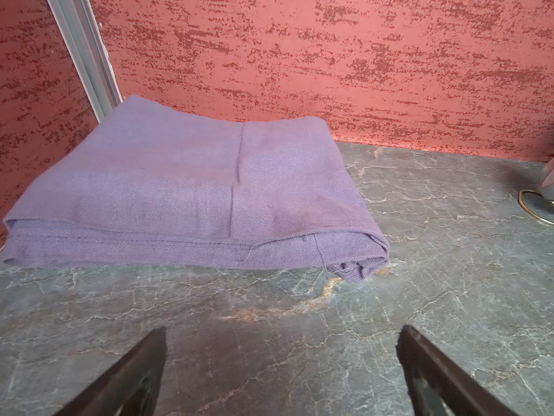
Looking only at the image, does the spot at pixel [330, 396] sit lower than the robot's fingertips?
Yes.
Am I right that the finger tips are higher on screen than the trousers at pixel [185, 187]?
No.
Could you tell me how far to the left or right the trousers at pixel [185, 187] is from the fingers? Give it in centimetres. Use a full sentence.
Compared with the fingertips, the trousers at pixel [185, 187] sits off to the side by 9.5 cm to the left.
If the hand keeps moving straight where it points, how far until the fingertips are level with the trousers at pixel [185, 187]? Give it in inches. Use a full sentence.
The trousers at pixel [185, 187] lies ahead of the gripper tips, along the gripper axis, by 5.9 in.
